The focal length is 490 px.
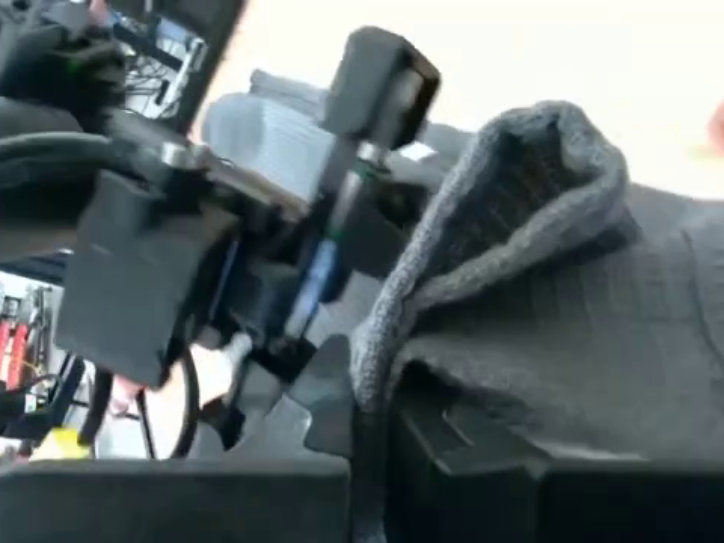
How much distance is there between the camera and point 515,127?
9.3cm

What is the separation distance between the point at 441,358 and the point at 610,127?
0.142 meters

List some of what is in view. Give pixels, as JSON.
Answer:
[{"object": "towel", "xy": [620, 315]}]

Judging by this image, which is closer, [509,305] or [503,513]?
[503,513]

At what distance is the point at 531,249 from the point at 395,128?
7.5cm

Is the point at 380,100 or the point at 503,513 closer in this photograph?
the point at 503,513

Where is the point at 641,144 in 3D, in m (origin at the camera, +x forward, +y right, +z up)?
(0.177, 0.096, 0.044)

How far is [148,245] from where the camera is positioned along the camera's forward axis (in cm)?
11.8

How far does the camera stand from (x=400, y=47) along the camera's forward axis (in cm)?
14.9

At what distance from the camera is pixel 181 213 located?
126 millimetres

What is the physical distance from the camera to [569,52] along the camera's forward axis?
0.211 metres

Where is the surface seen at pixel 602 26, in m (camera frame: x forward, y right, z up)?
(0.203, 0.095, 0.097)

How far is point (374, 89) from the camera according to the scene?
152 mm

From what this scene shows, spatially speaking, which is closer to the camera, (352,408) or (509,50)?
(352,408)

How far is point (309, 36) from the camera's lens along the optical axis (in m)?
0.435

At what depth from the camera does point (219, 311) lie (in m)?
0.143

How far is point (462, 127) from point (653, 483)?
0.230 m
